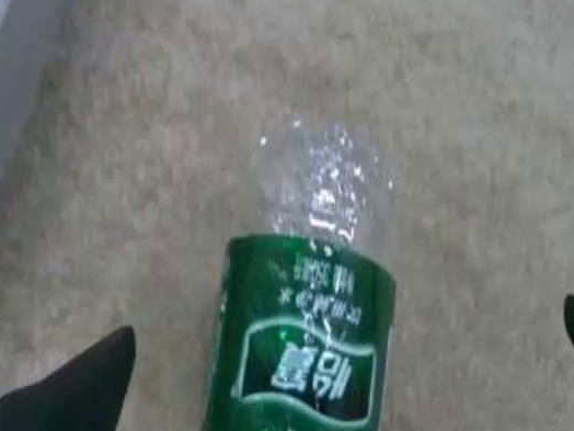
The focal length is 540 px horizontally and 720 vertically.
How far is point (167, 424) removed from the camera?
197 mm

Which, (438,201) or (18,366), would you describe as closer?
(18,366)

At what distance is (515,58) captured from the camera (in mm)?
270

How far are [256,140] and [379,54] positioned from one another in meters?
0.070

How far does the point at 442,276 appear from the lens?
9.00 inches

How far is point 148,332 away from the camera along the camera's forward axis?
207mm

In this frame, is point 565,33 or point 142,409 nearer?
point 142,409

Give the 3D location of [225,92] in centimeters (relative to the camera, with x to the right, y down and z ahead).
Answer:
(-2.7, -4.0, 24.4)

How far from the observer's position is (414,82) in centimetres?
25.8

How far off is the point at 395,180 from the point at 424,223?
0.019 metres

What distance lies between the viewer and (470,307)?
0.226m

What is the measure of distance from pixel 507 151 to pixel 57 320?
0.203 m

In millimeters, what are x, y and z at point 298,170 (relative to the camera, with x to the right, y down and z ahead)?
(4, -11, 176)

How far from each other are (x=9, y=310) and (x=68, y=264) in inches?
0.95

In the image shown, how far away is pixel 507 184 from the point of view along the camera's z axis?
24.6 centimetres

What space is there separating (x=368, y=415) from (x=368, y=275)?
32 millimetres

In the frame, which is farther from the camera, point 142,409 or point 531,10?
point 531,10

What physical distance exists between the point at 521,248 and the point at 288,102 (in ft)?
0.379

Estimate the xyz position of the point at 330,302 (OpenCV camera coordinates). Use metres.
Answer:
(0.013, 0.019, 0.158)

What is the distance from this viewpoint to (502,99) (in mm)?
261

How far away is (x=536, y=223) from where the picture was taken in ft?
0.795
